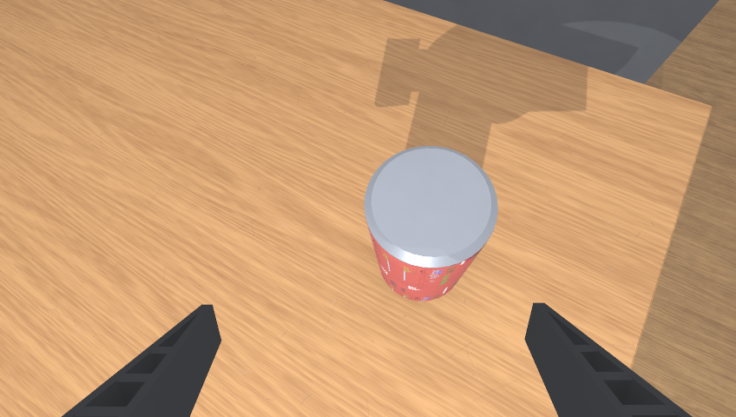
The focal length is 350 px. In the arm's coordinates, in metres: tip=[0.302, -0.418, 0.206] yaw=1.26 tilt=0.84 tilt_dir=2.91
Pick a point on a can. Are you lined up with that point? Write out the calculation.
Can: at (429, 219)
Going straight down, the gripper lands at: (389, 339)
Gap right in the image ≈ 0.025 m
Gap up in the image ≈ 0.049 m
Image right, in the arm's axes = (cos(yaw), sin(yaw)) = (cos(1.26), sin(1.26)) = (0.306, 0.952)
Image up, in the arm's axes = (-sin(yaw), cos(yaw)) = (-0.952, 0.306)
Move = gap right · image right + gap up · image up = 0.025 · (0.306, 0.952) + 0.049 · (-0.952, 0.306) = (-0.039, 0.039) m
New position = tip + move = (0.302, -0.418) + (-0.039, 0.039) = (0.263, -0.379) m
Length of the move = √((-0.039)² + 0.039²) = 0.055 m
Lined up (within 0.02 m)? 0.055 ≥ 0.02, so no
